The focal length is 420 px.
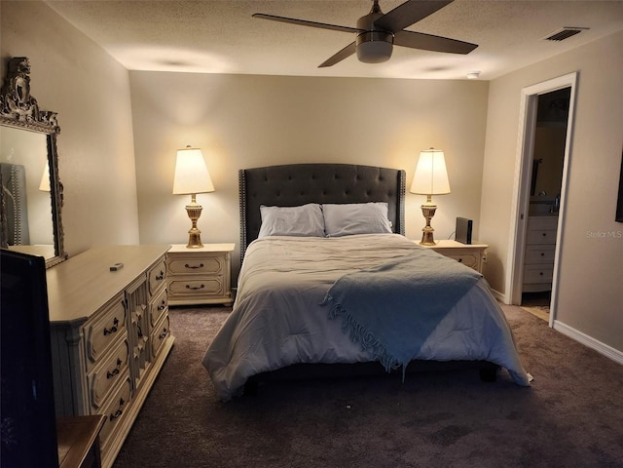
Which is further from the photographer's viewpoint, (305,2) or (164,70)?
(164,70)

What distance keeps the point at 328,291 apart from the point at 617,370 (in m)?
2.12

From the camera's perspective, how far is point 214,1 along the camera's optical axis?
2479 millimetres

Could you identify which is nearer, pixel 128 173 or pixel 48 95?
pixel 48 95

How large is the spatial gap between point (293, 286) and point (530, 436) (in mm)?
1464

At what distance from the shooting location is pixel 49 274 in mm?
2262

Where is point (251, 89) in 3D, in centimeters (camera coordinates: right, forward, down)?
(-62, 433, -150)

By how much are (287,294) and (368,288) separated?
482 mm

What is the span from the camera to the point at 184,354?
308cm

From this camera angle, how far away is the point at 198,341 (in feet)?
10.9

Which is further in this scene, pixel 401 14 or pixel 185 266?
pixel 185 266

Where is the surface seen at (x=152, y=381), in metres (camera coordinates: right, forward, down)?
(-0.99, 2.59, 0.92)

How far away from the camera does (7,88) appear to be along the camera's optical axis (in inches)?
81.5

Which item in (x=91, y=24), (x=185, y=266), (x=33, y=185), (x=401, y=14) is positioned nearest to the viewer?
(x=401, y=14)

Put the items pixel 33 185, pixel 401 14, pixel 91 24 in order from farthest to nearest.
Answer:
pixel 91 24
pixel 33 185
pixel 401 14

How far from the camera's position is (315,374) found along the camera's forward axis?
251 cm

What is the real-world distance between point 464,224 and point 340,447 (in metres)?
3.04

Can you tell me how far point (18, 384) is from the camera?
0.77 m

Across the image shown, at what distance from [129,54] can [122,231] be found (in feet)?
5.10

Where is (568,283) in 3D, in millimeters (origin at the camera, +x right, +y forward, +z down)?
(2153, 3482, 411)

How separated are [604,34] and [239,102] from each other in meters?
3.16

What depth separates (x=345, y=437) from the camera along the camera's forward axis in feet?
6.98

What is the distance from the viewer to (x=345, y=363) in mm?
2459
